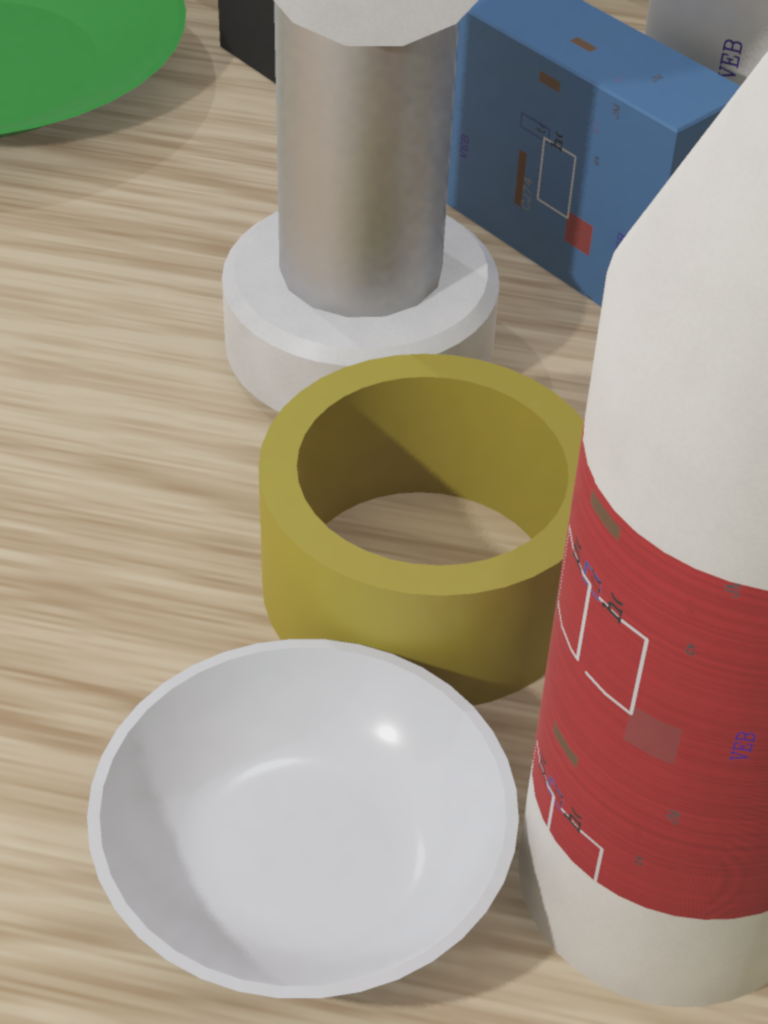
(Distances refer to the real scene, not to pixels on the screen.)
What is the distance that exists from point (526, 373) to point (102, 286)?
0.15m

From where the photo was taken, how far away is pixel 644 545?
315 millimetres

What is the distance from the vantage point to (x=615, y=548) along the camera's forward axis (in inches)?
12.74

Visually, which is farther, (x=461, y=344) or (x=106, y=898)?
(x=461, y=344)

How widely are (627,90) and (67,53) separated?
0.27m

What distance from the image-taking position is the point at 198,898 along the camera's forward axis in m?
0.42

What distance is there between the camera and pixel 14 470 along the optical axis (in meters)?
0.54

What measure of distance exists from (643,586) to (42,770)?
7.97 inches

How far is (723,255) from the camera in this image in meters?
0.28

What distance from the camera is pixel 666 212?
11.53 inches

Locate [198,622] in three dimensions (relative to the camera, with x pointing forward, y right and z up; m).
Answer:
(0.494, -0.054, -0.032)

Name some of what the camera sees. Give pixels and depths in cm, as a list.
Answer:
- bowl [302, 818]: 44.2 cm

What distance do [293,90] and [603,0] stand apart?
0.31 meters

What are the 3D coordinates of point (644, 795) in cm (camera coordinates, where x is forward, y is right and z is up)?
(35.9, 5.5, -6.0)

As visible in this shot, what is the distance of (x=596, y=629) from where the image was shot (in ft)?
1.12

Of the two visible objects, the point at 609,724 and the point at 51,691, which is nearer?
the point at 609,724

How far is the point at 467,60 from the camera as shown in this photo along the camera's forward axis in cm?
59.5

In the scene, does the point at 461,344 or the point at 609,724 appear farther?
the point at 461,344
